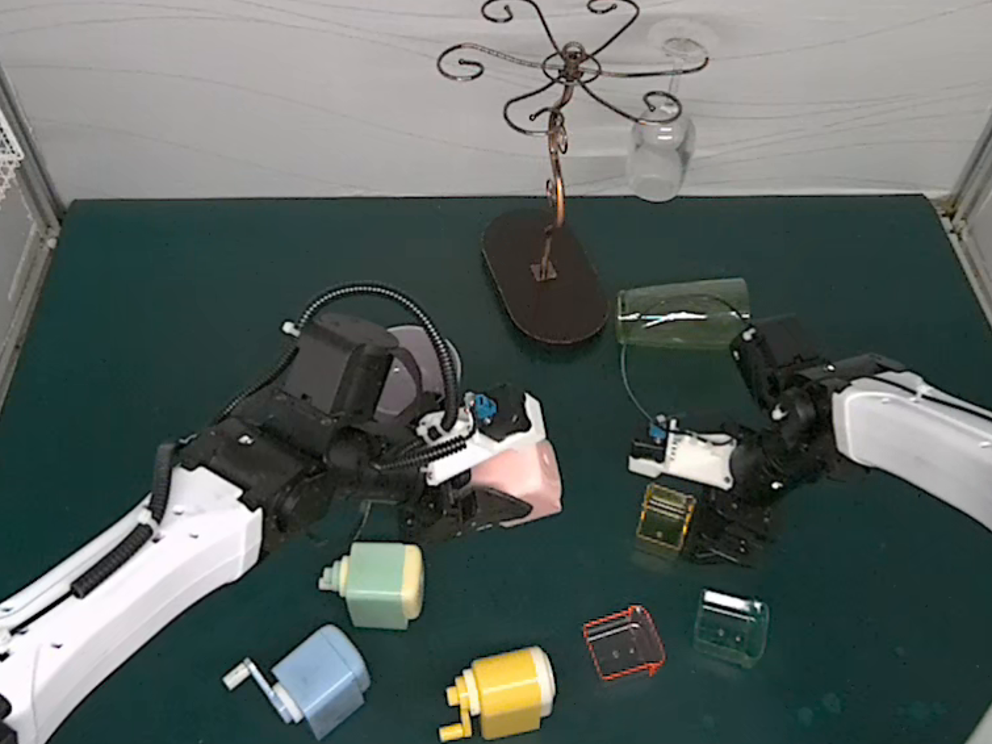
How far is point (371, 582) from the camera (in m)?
0.84
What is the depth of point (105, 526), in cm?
52.4
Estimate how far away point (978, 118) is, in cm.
116.7
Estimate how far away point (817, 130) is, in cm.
118.1
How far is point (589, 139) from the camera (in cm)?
98.9
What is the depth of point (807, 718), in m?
0.84
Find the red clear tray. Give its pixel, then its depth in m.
(626, 643), 0.879 m
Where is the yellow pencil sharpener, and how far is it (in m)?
(501, 693), 0.774 m
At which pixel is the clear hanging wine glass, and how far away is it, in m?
(661, 145), 1.006 m
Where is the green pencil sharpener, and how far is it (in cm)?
(381, 582), 84.0 cm
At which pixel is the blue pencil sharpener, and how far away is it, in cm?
(325, 680), 78.4 cm
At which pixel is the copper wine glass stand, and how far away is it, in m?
(544, 264), 1.142 m
